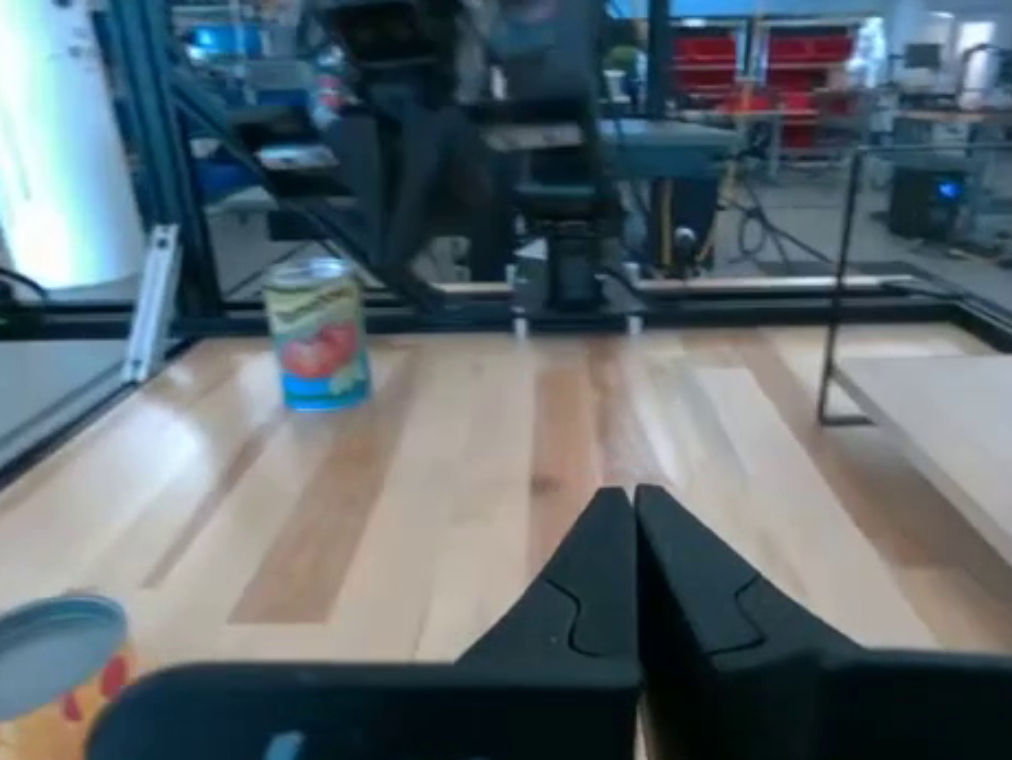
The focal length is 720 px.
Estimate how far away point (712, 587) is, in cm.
7.2
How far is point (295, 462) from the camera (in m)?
0.456
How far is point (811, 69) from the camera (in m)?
4.184
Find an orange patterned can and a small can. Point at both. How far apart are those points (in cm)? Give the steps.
Orange patterned can: at (23, 682), depth ≈ 25.7 cm
Small can: at (310, 286), depth ≈ 49.4 cm
Offset across the image ≈ 18.3 cm
Depth offset = 49.4 - 25.7 = 23.7 cm
Straight-line distance = √(offset across the image² + depth offset²) = √(18.3² + 23.7²) = 29.9 cm
